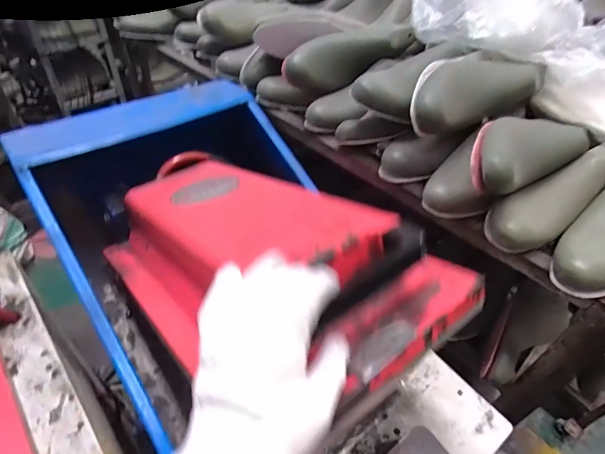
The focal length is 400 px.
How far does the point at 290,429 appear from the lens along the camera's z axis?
10.20 inches

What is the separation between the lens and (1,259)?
2.347 feet

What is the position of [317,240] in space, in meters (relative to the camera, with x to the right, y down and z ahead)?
(0.013, 0.013, 0.367)

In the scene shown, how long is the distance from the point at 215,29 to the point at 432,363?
0.74 meters

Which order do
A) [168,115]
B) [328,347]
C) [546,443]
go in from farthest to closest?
1. [546,443]
2. [168,115]
3. [328,347]

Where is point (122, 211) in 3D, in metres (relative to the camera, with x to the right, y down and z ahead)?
(-0.304, -0.026, 0.673)

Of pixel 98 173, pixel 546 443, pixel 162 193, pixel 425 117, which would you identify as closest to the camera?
pixel 425 117

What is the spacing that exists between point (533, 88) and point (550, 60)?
0.04 meters

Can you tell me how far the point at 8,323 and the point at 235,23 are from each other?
67.7 centimetres

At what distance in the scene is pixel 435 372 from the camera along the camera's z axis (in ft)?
1.99

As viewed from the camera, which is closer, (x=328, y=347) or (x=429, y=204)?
(x=328, y=347)

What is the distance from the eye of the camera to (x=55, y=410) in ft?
1.76

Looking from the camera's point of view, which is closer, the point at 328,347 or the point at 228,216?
the point at 328,347

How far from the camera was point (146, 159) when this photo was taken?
858mm

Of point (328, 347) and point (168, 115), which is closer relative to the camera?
point (328, 347)

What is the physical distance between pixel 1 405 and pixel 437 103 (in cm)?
67.1

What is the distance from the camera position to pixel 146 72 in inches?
65.52

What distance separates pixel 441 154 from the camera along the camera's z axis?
22.80 inches

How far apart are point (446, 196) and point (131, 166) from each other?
0.63 metres

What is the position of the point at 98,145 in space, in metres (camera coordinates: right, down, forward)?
(-0.318, -0.127, 0.621)

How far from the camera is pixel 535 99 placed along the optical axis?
0.65 m

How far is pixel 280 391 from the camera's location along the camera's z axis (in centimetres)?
26.3

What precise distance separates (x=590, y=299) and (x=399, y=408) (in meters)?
0.28
